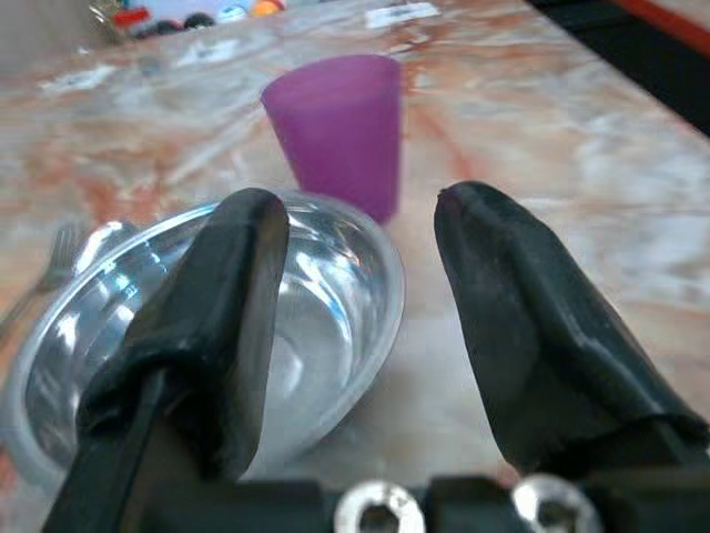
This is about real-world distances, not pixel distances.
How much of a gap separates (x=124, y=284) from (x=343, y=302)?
0.101 m

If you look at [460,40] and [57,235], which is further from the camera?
[460,40]

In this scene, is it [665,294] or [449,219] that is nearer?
[449,219]

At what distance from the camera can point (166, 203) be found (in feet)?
1.048

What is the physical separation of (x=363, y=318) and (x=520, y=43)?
402mm

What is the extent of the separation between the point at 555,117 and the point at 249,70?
0.384 m

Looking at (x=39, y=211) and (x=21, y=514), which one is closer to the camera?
(x=21, y=514)

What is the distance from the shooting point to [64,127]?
513 millimetres

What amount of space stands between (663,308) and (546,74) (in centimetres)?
27.2

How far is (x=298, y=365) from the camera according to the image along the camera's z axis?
0.586ft

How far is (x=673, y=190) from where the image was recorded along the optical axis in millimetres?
240

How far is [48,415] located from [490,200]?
0.535ft

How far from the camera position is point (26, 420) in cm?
14.8

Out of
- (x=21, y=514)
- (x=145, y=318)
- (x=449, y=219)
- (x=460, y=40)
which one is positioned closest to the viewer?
(x=145, y=318)

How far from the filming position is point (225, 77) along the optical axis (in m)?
0.552

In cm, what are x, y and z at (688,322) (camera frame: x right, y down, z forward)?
(12.9, 2.4, 17.2)

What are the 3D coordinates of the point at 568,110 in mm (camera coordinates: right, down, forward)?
(159, -111, 330)

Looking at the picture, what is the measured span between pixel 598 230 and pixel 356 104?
13.5 centimetres

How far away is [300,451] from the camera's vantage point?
13.8 centimetres

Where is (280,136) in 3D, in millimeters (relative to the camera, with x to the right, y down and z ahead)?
(-39, -66, 237)

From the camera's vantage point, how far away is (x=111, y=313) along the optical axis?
0.644 ft

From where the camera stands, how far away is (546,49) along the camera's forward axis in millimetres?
428

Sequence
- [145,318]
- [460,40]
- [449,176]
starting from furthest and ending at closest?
1. [460,40]
2. [449,176]
3. [145,318]
